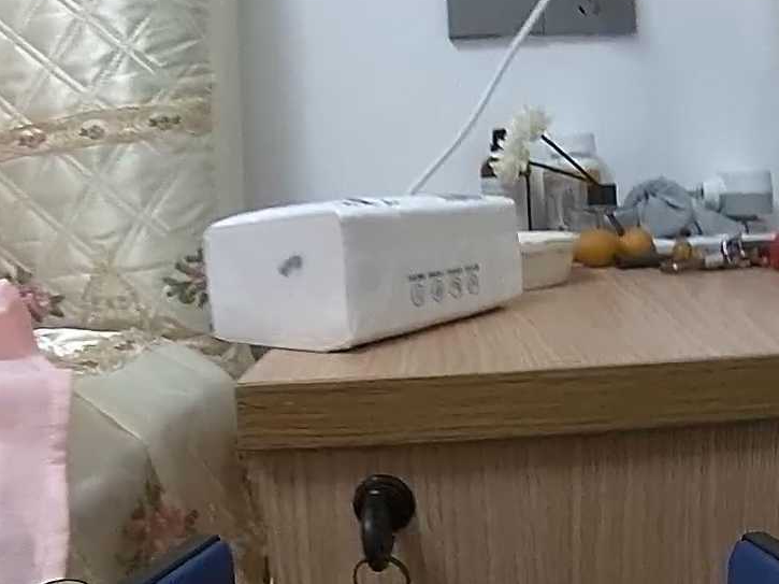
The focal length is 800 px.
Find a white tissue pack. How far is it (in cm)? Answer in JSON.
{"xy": [331, 275], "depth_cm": 30.3}
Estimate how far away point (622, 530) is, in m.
0.29
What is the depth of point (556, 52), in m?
0.68
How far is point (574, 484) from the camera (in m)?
0.29
